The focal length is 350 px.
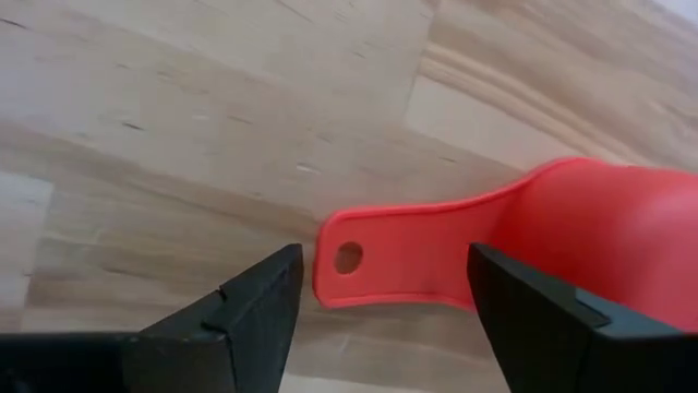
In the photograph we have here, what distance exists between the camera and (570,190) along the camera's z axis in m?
0.112

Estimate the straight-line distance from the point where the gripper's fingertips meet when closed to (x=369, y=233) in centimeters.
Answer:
1.1

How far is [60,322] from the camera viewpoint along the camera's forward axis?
0.316ft

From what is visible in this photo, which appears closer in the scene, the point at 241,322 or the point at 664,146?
the point at 241,322

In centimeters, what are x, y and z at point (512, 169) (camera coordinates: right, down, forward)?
(5.6, -1.0, 12.7)

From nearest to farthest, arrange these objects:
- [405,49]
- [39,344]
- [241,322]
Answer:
[39,344], [241,322], [405,49]

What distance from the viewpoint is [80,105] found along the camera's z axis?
3.57 inches

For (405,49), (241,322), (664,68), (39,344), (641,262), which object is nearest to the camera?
(39,344)

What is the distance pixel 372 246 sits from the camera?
115mm

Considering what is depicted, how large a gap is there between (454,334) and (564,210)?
59mm

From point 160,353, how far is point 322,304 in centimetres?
7.5

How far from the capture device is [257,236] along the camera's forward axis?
4.21 inches

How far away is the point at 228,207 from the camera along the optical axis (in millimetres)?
104

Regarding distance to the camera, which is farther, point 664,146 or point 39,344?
point 664,146

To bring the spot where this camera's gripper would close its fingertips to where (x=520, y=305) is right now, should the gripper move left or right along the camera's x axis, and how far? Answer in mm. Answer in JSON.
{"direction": "right", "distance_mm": 26}

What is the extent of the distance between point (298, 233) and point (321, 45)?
0.185ft

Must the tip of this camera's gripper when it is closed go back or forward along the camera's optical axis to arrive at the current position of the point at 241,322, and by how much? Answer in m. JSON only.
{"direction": "back", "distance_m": 0.047}

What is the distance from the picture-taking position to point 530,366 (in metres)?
0.075

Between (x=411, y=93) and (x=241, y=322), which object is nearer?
(x=241, y=322)

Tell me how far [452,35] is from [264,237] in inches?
3.44

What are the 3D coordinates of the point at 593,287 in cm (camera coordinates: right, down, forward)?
(6.3, 2.4, 9.2)

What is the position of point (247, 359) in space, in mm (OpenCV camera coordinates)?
(-20, 30, 65)

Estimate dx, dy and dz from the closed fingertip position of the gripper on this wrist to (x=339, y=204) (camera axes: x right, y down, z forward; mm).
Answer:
(-15, -16, 3)

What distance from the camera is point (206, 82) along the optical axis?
0.320 ft

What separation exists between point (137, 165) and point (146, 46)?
0.103ft

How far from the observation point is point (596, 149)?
0.443ft
